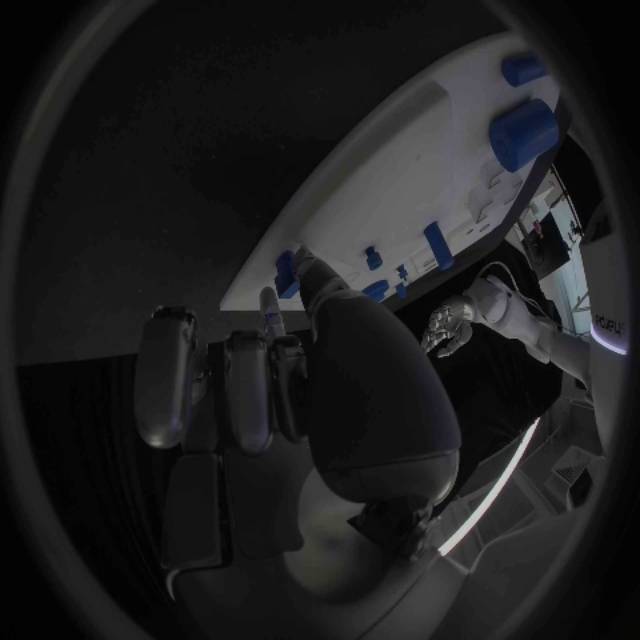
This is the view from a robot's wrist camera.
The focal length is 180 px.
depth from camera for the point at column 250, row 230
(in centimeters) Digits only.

11.5

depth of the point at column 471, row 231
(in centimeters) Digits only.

21.1

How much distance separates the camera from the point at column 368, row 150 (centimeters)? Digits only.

7.5

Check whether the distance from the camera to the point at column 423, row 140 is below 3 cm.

No.

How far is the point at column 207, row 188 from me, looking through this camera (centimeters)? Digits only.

7.6

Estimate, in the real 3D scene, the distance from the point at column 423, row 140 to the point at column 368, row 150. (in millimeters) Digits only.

32

